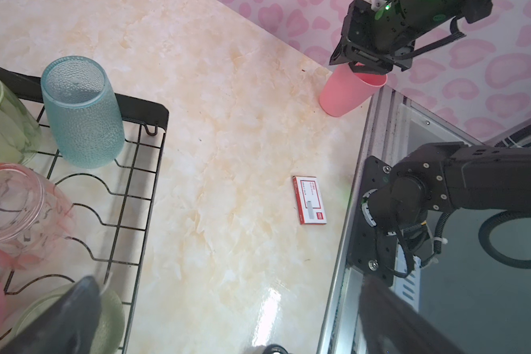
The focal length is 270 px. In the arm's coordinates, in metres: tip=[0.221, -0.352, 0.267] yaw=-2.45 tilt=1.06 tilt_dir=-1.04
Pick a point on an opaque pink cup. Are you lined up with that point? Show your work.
Opaque pink cup: at (350, 87)
Going straight down, the gripper lands at: (169, 311)
Error right in the picture ≈ 0.265 m
Error up in the picture ≈ 0.309 m
Picture right, in the arm's axes = (cos(yaw), sin(yaw)) = (cos(-2.45), sin(-2.45)) = (-0.770, -0.638)
Picture up, in the arm's axes = (-sin(yaw), cos(yaw)) = (0.638, -0.770)
Move = error right × picture right + error up × picture up = 0.265 × (-0.770, -0.638) + 0.309 × (0.638, -0.770) = (-0.007, -0.407) m
New position = tip + move = (0.221, -0.352) + (-0.007, -0.407) = (0.214, -0.759) m
Distance to move = √((-0.007)² + (-0.407)²) = 0.407 m
Lined up (within 0.02 m)? 0.407 ≥ 0.02, so no
